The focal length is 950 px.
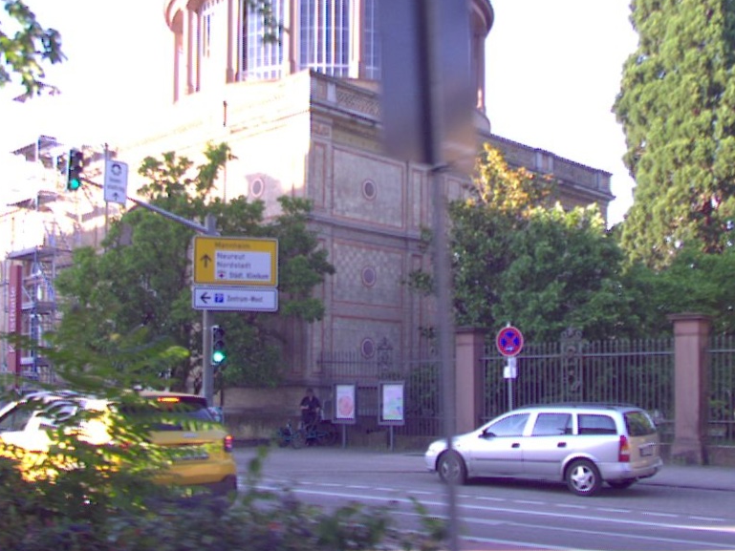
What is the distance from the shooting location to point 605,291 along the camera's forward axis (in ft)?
76.9

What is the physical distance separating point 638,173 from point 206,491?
54162mm

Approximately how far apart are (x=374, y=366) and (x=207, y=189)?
6590 mm

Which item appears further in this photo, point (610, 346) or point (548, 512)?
point (610, 346)

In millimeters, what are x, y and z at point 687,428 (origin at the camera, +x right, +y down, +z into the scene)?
(6793, 3159, 20125)

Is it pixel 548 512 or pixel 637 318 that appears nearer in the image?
pixel 548 512

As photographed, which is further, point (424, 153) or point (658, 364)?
point (658, 364)

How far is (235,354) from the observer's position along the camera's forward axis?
24.9 m

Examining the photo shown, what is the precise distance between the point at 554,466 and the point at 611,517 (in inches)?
110

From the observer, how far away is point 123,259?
28421mm

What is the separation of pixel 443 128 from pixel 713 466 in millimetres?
18156

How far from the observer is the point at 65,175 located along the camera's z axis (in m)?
38.1

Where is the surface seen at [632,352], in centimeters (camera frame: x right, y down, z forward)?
(666, 190, 2398)

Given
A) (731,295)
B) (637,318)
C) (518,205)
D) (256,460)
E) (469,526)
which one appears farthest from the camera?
(731,295)

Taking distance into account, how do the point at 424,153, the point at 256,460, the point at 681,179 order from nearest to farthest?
the point at 424,153 → the point at 256,460 → the point at 681,179

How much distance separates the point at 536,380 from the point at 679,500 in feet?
32.5

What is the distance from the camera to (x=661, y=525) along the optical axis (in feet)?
40.0

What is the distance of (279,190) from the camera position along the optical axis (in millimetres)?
28885

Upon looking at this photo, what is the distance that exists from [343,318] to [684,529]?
17.5m

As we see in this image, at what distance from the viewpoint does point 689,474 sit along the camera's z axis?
61.9 ft

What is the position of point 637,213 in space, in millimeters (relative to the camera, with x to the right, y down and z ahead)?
(14981, -3272, 53479)

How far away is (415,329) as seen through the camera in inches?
1213

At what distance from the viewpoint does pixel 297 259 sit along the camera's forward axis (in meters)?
25.5
